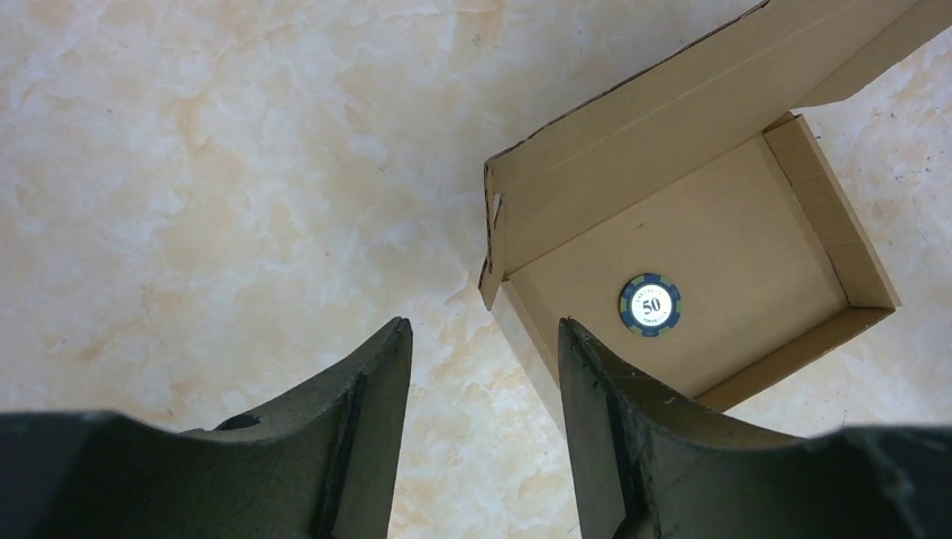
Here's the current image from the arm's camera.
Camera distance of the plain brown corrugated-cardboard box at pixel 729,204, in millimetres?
311

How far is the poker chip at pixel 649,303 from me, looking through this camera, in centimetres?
30.6

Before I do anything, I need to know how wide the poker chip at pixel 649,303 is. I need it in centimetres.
3.8

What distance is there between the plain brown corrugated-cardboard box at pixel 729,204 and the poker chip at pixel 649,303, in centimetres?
8.3

